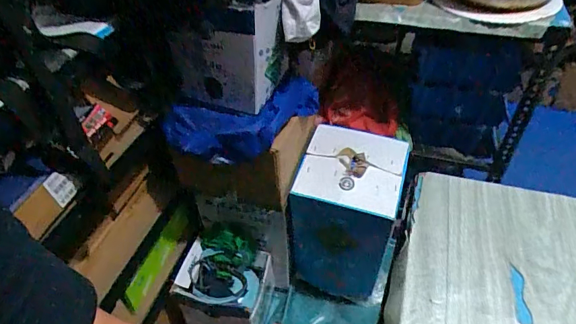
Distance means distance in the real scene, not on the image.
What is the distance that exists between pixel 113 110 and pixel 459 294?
2.039 feet

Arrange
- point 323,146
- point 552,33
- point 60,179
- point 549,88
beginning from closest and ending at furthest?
point 60,179
point 552,33
point 323,146
point 549,88

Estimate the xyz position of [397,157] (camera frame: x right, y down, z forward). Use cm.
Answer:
(26.5, -1.1, 100.1)

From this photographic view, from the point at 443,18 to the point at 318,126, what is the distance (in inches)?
15.52

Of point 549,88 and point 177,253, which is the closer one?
point 177,253

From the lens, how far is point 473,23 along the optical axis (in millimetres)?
833

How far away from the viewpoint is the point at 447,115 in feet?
3.521

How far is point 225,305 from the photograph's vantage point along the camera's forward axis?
1.011 m

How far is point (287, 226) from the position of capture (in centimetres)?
107.9

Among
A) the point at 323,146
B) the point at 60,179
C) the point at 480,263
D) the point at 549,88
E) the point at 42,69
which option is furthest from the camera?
the point at 549,88

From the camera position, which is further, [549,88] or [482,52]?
[549,88]

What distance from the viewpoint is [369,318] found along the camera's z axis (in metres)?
1.189

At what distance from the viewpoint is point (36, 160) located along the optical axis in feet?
1.992

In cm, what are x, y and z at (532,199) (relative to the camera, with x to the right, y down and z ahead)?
(28.5, 4.4, 48.1)

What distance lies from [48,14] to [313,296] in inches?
38.31

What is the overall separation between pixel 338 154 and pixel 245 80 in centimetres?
32.8

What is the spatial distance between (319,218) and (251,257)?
0.805 feet

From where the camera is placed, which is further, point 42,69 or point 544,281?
point 42,69

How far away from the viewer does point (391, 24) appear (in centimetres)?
89.0

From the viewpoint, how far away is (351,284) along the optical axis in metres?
1.183

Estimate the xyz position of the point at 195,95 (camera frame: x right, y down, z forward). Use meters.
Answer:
(-0.192, -0.137, 0.857)

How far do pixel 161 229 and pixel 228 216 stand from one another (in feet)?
0.593

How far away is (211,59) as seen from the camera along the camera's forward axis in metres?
0.769
